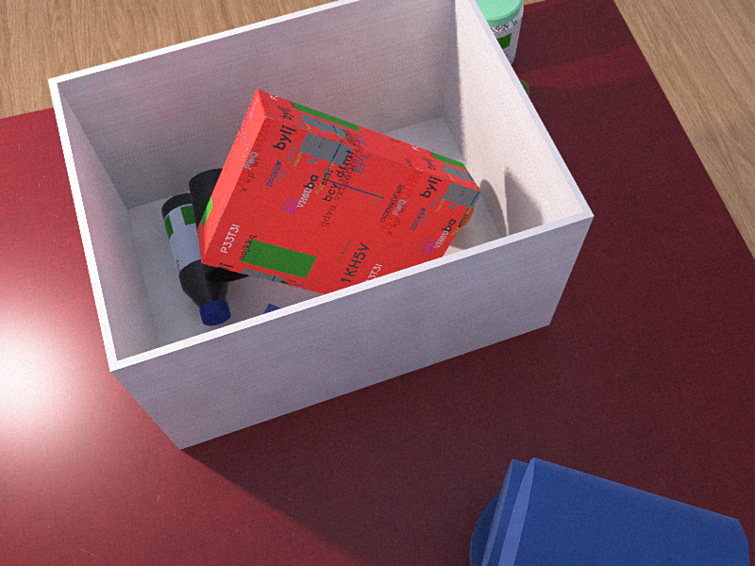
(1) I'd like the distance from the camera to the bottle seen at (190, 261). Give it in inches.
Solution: 33 inches.
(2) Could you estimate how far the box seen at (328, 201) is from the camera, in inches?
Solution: 29 inches.
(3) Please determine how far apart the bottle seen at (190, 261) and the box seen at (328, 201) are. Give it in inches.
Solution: 8 inches.
